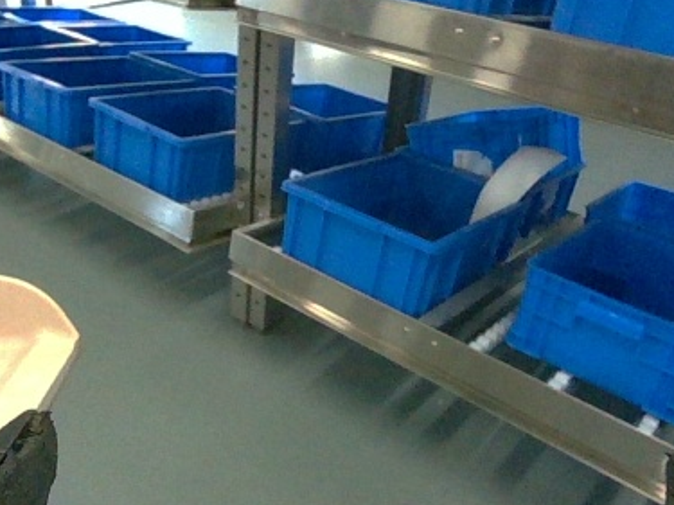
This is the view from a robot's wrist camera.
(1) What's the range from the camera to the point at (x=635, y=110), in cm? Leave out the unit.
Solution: 99.5
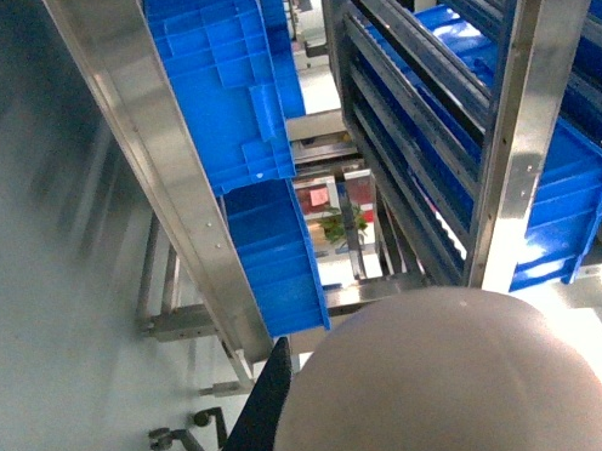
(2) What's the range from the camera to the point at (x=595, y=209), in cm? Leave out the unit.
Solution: 92.5
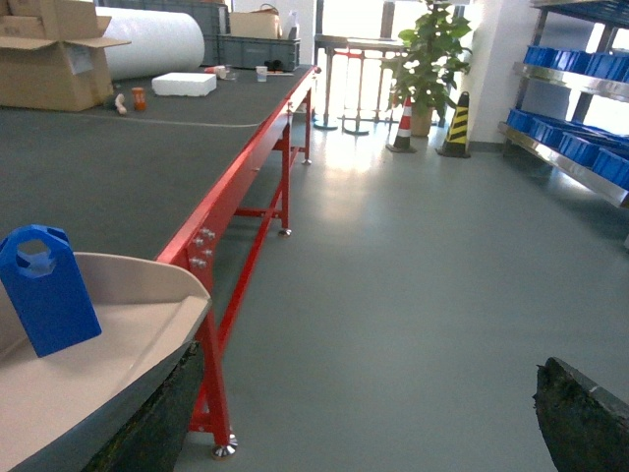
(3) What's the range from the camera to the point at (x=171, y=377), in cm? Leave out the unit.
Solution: 8.4
